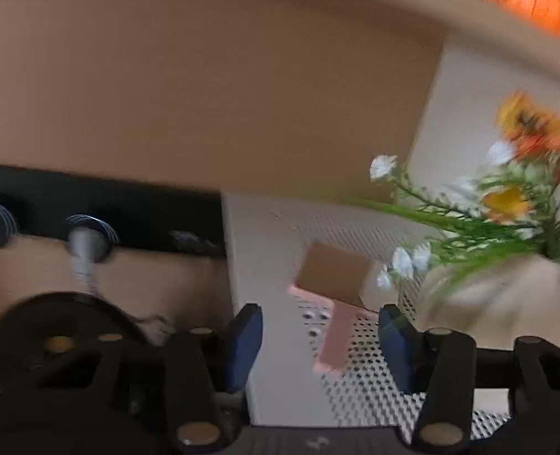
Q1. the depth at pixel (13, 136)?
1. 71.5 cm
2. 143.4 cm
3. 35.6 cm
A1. 3

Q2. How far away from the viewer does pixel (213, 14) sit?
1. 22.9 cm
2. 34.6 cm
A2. 2

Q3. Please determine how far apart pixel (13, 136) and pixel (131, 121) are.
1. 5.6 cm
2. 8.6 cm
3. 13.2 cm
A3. 3

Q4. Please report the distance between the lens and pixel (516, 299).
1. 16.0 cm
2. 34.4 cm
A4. 1

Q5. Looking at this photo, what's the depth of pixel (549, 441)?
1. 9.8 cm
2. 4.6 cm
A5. 2

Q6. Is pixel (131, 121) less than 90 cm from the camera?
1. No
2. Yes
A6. 2

